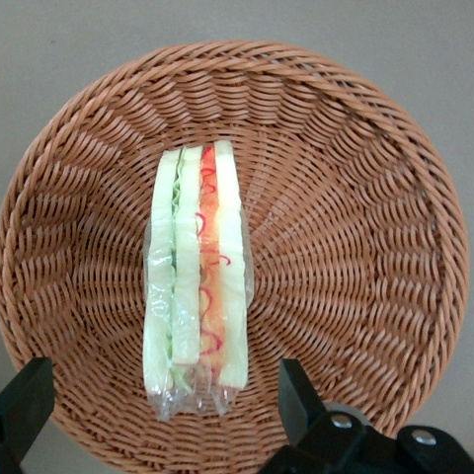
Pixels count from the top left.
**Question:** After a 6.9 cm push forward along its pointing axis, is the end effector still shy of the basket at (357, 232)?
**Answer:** yes

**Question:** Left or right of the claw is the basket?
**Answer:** Right for the basket.

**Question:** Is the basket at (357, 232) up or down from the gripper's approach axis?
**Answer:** You'd move up.

